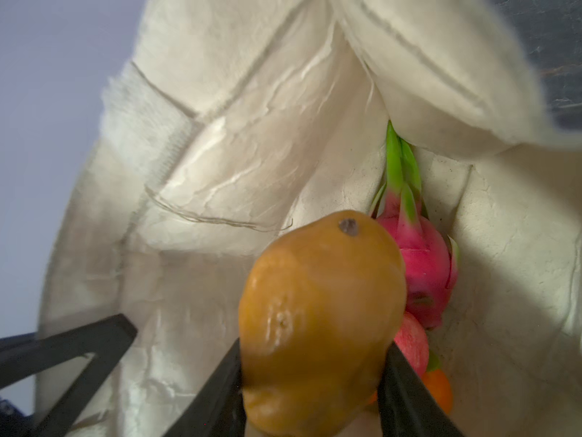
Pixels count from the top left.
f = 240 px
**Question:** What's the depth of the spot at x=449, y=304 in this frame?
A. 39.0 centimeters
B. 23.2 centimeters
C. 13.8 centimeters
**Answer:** B

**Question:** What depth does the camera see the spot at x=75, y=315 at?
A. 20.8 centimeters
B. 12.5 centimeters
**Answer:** B

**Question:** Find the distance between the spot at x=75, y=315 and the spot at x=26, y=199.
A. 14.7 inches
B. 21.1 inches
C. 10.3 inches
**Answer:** A

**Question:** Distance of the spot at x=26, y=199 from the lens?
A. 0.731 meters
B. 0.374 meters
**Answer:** B

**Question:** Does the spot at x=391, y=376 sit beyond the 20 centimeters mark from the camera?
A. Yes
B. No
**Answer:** B

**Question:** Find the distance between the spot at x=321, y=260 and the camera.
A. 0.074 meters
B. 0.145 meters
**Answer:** A

